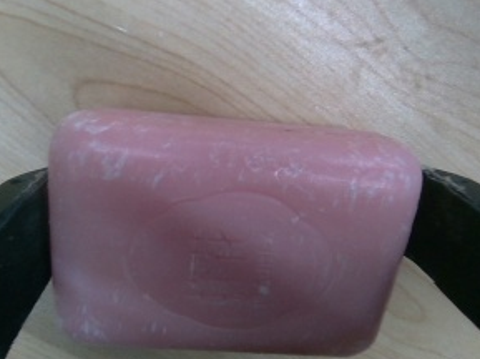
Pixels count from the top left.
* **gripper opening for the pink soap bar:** 1.8 inches.
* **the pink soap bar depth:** 2.6 inches.
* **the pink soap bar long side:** 2.7 inches.
